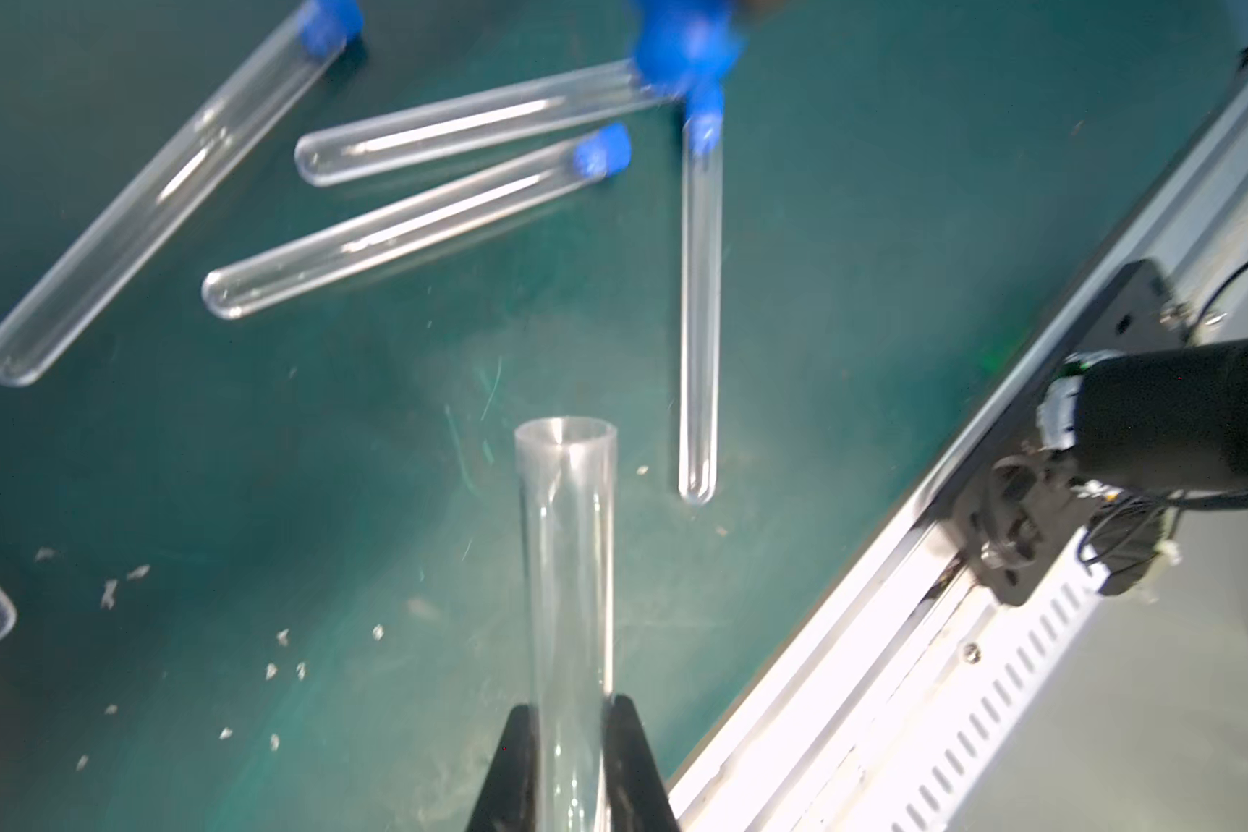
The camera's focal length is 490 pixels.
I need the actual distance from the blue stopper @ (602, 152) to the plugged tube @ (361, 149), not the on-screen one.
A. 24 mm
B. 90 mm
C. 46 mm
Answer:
B
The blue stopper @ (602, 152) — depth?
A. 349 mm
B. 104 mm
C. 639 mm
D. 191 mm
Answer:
D
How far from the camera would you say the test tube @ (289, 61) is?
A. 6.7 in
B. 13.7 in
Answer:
A
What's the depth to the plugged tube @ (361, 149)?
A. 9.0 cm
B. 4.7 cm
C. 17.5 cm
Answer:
C
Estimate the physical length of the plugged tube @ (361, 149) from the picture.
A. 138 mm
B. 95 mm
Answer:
A
